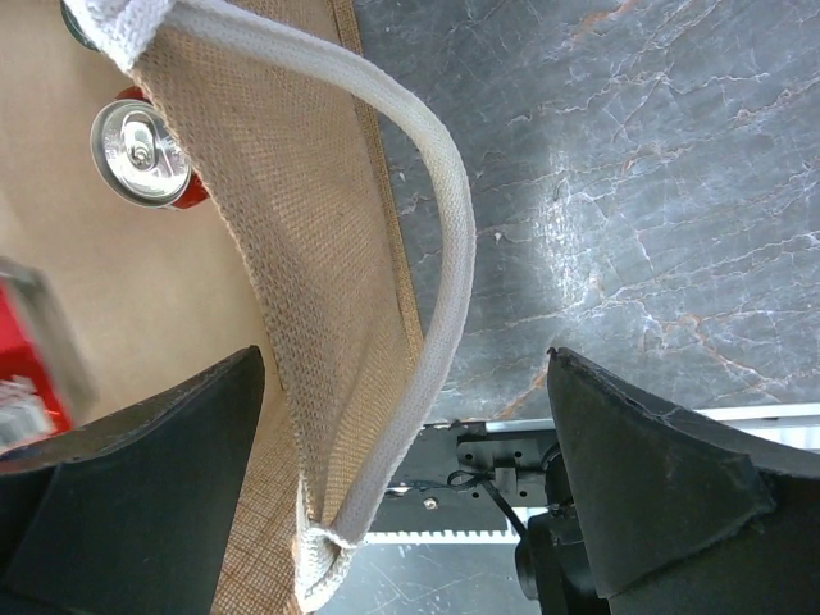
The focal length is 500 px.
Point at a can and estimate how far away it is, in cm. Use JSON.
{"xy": [137, 156], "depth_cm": 25.3}
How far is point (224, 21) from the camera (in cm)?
11.4
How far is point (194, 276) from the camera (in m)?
0.348
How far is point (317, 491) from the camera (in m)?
0.129
